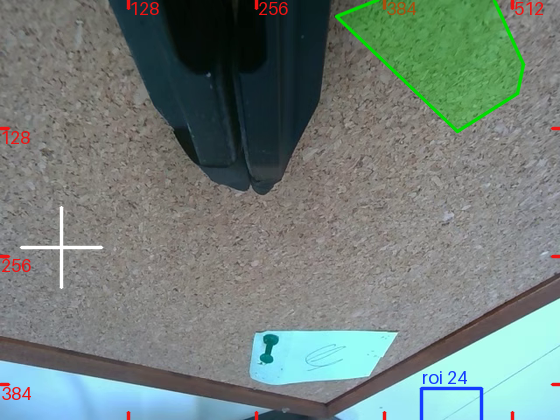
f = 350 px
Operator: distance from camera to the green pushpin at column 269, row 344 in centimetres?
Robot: 17.9 centimeters
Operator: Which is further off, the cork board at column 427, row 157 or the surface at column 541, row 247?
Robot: the surface at column 541, row 247
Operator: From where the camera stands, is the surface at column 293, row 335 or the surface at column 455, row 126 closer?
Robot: the surface at column 455, row 126
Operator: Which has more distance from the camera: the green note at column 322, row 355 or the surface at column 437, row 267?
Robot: the green note at column 322, row 355
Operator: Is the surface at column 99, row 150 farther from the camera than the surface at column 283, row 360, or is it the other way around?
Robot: the surface at column 283, row 360
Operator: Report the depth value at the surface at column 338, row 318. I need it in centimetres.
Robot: 16.9 centimeters
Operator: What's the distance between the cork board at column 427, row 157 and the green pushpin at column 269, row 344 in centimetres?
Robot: 12.1 centimeters
